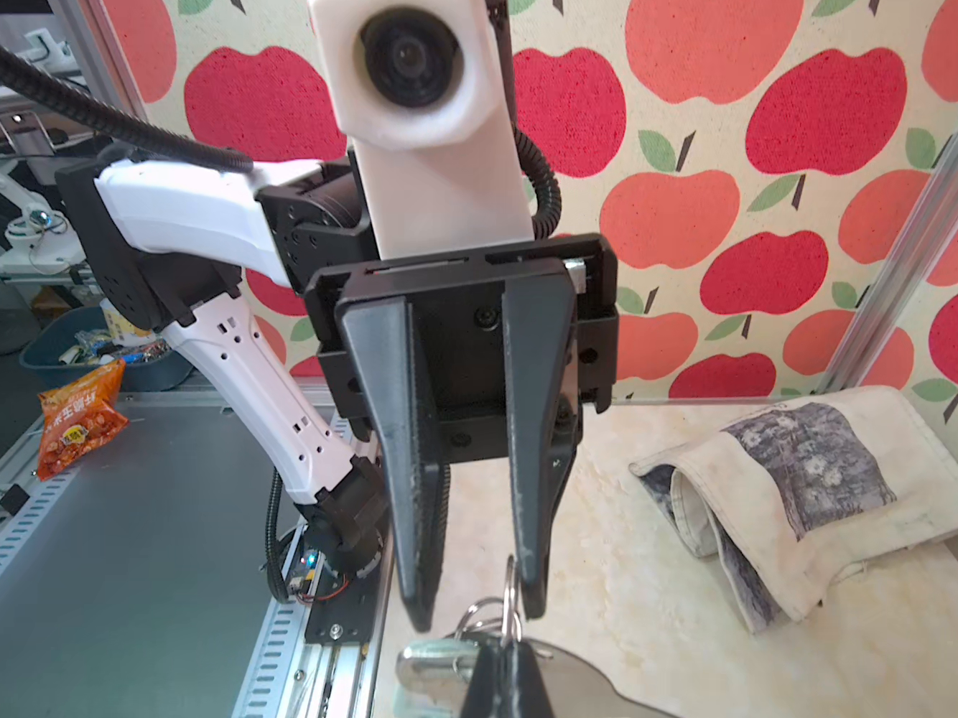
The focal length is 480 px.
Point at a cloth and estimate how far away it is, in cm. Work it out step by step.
Position in the image: (824, 484)
Endpoints: (692, 554), (930, 430)
Span in the image = √((930 − 692)² + (554 − 430)²) = 268 px
Physical span ≈ 34.8 cm
Depth = focal length × physical span / span in the image = 480 × 34.8 / 268 = 62.3 cm
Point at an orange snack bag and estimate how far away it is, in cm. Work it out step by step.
Position in the image: (82, 418)
Endpoints: (66, 385), (94, 448)
Span in the image = √((94 − 66)² + (448 − 385)²) = 69 px
Physical span ≈ 10.3 cm
Depth = focal length × physical span / span in the image = 480 × 10.3 / 69 = 71.7 cm
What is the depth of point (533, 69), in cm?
54.4
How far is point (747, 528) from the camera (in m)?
0.535
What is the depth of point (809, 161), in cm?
61.3
